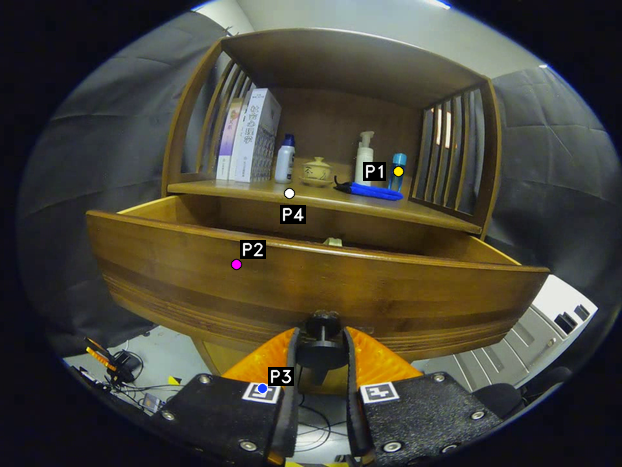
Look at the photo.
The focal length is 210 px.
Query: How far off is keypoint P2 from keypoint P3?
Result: 101 mm
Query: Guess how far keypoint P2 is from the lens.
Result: 144 mm
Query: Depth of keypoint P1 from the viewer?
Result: 496 mm
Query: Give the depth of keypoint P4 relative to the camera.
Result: 312 mm
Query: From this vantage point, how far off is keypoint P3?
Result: 60 mm
